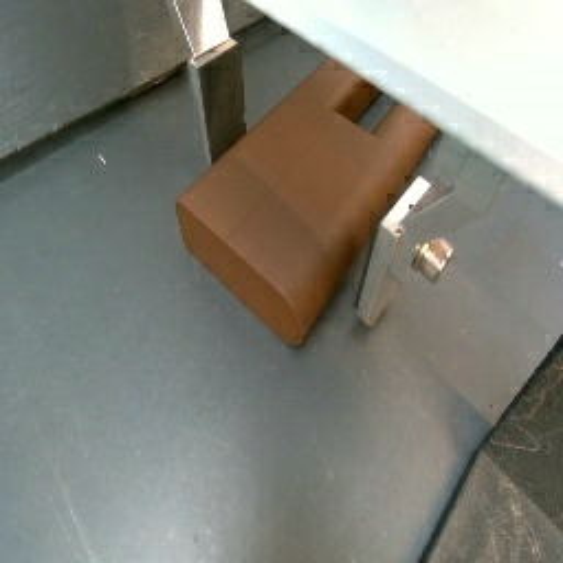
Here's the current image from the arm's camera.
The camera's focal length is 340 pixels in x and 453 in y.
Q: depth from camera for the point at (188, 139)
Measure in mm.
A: 184 mm
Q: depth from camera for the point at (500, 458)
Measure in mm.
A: 105 mm
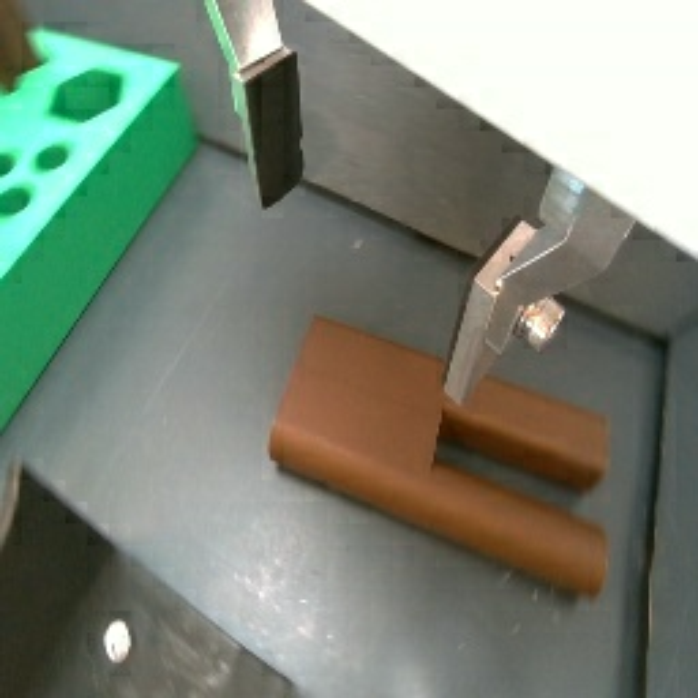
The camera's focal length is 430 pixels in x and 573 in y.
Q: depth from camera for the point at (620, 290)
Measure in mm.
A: 241 mm
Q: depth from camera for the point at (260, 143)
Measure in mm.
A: 146 mm
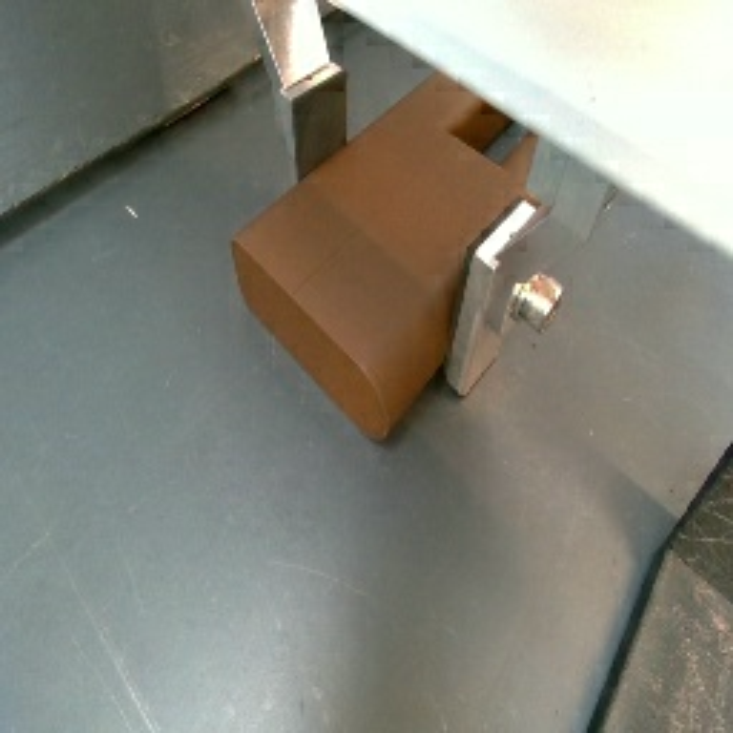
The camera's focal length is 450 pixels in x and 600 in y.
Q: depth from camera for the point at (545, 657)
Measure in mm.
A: 103 mm
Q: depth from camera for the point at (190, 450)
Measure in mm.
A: 125 mm
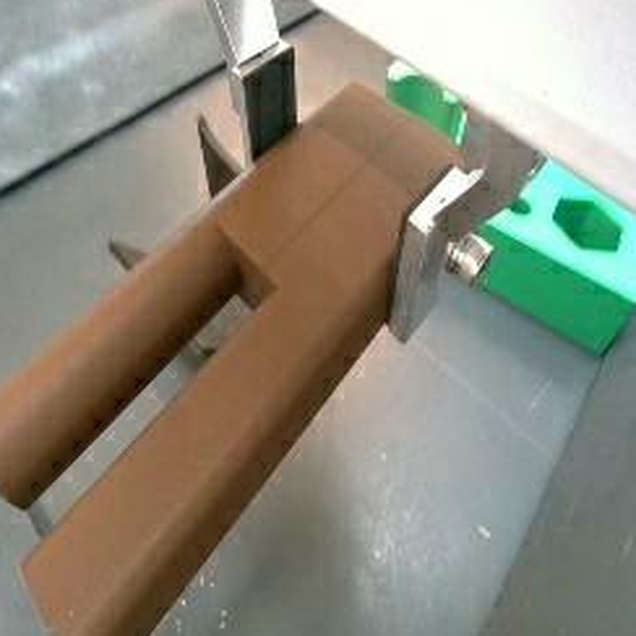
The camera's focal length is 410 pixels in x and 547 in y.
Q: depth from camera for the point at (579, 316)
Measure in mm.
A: 308 mm
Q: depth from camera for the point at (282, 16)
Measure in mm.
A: 587 mm
